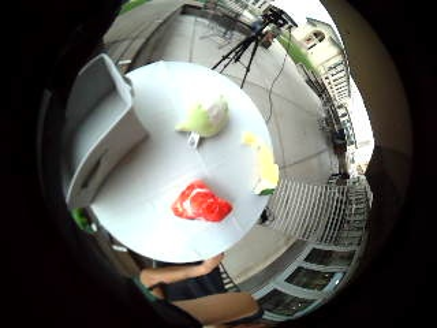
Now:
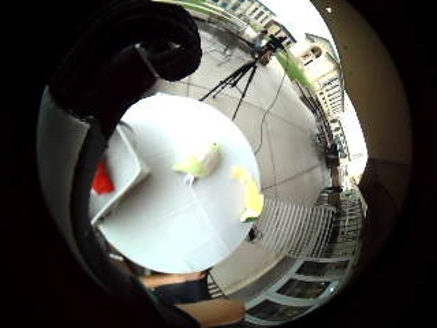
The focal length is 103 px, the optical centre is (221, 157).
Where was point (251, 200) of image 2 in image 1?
[266, 169]
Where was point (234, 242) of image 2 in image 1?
[247, 221]
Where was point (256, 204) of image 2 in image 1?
[271, 174]
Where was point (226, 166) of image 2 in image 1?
[235, 128]
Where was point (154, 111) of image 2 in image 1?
[155, 75]
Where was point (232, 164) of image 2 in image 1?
[242, 129]
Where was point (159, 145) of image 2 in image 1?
[159, 106]
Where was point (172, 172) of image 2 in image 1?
[174, 133]
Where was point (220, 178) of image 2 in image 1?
[230, 142]
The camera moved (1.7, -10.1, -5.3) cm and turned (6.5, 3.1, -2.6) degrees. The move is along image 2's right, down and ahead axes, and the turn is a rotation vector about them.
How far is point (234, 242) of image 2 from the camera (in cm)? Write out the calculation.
Same point in image 1: (247, 221)
Lens distortion: too large to triangulate
Depth by eye ~ 40.9 cm
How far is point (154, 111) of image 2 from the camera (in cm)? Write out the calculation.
Same point in image 1: (155, 75)
Lens distortion: too large to triangulate
Depth by eye ~ 34.6 cm
